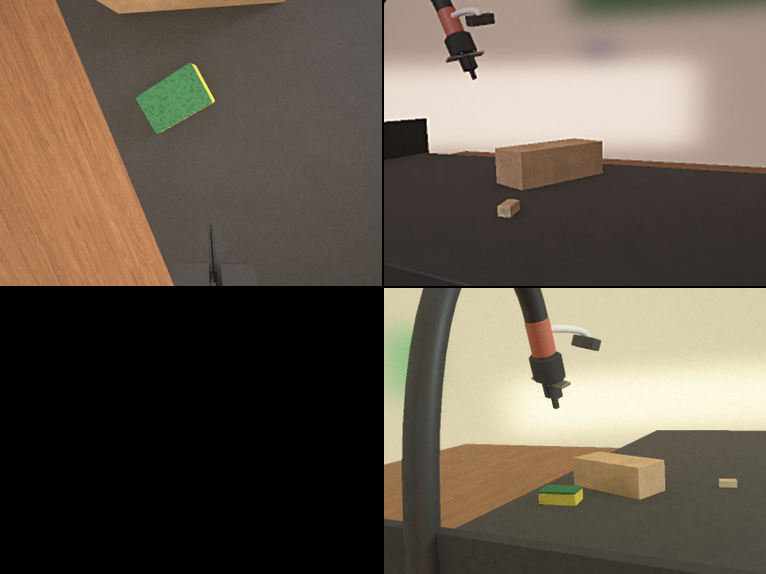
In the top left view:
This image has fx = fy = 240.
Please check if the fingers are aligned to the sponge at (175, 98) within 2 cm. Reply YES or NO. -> NO
